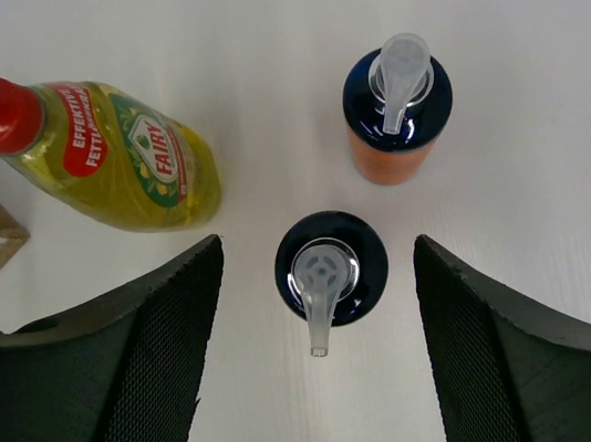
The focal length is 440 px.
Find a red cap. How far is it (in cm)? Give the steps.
Pixel: (9, 114)
Endpoints: (8, 82), (8, 153)
Size in pixels = 153 - 82 = 71 px
Real size: about 2.9 cm
Distance = focal length * real size / size in pixels = 440 * 2.9 / 71 = 18.0 cm
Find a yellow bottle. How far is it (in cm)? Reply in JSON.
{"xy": [124, 164], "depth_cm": 22.7}
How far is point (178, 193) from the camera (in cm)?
28.6
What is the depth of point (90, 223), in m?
0.364
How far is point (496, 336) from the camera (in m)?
0.078
